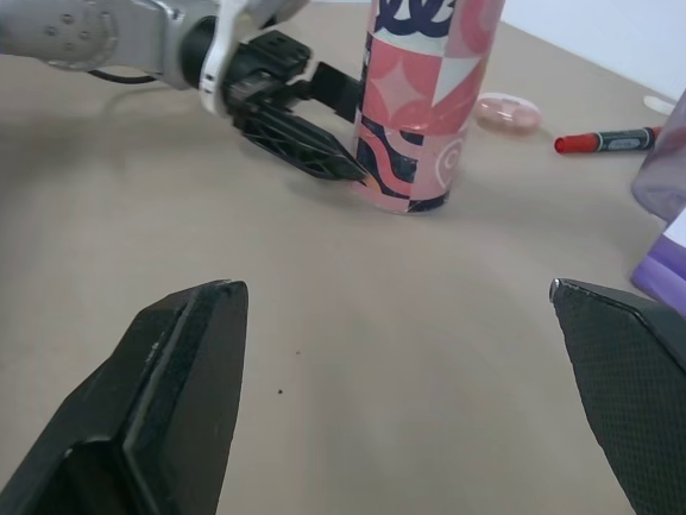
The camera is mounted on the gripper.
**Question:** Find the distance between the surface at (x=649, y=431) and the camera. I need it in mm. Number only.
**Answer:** 68

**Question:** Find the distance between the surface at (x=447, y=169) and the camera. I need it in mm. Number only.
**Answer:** 268

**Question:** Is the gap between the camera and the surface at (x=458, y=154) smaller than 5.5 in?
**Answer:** Nope.

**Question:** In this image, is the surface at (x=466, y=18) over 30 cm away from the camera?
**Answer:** Nope.

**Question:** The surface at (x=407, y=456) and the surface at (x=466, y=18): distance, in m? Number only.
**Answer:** 0.188

